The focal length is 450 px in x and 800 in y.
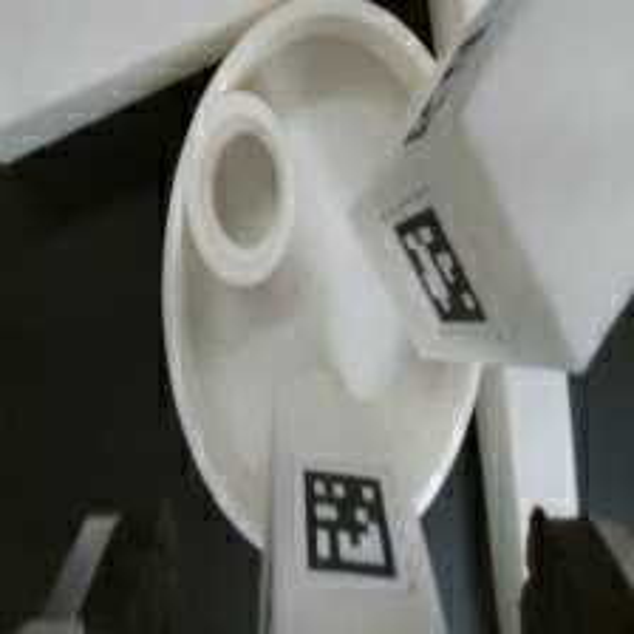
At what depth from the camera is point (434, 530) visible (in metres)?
0.179

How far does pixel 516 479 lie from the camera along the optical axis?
5.86 inches

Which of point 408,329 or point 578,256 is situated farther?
point 408,329

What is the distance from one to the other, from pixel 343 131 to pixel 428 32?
1.48 inches

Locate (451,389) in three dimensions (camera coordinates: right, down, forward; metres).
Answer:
(0.044, 0.015, 0.152)

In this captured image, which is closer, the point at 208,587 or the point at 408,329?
the point at 408,329

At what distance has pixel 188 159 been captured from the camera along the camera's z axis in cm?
12.9

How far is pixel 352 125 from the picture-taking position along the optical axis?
0.504ft

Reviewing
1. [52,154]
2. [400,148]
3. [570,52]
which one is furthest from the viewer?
[52,154]

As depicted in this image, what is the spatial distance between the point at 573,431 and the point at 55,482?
0.652 feet

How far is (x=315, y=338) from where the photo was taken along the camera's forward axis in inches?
6.26

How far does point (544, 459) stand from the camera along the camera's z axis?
0.148 m

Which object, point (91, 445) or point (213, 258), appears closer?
point (213, 258)

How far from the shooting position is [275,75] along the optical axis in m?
0.150

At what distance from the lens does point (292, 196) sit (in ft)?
0.437

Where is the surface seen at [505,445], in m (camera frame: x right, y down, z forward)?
(0.062, 0.026, 0.152)

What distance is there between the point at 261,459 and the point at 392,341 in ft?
0.172

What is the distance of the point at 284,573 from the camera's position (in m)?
0.091

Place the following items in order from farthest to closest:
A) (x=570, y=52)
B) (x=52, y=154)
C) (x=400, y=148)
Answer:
(x=52, y=154)
(x=400, y=148)
(x=570, y=52)

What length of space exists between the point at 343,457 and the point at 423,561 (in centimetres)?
2.6

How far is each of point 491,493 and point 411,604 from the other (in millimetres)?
93

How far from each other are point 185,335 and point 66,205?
54 millimetres

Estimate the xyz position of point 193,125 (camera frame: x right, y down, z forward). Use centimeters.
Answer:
(-3.7, -3.0, 12.9)
